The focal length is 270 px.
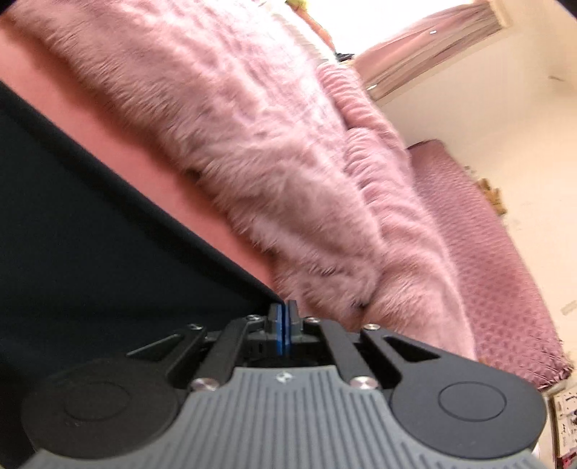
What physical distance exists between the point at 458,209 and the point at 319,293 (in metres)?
1.409

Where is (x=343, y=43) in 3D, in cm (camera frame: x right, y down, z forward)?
(47.3, -165.8, 176.3)

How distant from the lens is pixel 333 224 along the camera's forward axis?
281mm

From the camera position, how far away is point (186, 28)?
9.04 inches

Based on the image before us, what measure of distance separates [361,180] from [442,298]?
0.311 m

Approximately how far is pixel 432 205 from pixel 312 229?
1459mm

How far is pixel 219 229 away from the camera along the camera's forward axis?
0.275m

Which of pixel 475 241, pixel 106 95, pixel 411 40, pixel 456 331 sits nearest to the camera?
pixel 106 95

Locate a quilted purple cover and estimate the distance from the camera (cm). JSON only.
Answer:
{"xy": [498, 260], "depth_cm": 97.1}

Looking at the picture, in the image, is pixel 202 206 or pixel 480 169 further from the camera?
pixel 480 169

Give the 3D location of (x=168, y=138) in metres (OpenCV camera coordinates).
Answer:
(-0.111, -0.098, 0.224)

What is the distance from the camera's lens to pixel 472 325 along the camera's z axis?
2.879 feet

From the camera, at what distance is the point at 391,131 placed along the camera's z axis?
921 millimetres

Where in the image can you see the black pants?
(90, 235)

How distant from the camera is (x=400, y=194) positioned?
431 millimetres

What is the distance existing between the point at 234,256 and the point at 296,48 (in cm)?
155.6

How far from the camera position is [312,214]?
0.274m

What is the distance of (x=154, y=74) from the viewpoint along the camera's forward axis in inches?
7.51
